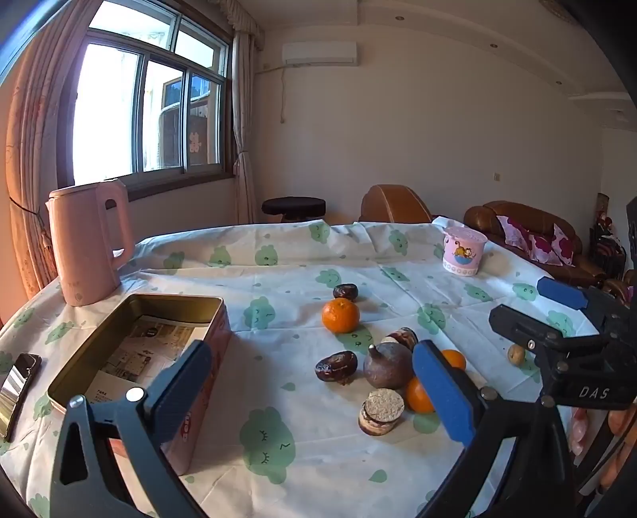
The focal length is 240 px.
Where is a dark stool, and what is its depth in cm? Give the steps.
Position in the image: (295, 207)
Edge pixels: (261, 209), (326, 209)
Span in the image = 326 - 261 = 65 px
Actual span ≈ 59.0 cm
Depth = focal length · actual span / span in the image = 240 · 59.0 / 65 = 217.8 cm
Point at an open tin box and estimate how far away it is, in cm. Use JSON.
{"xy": [175, 299], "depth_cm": 27.7}
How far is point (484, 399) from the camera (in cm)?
5.9
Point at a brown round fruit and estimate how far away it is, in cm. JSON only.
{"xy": [388, 365], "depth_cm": 19.2}
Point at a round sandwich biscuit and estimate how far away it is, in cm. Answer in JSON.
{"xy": [381, 411], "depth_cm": 16.0}
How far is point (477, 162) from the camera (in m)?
2.054
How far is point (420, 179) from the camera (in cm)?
228.1
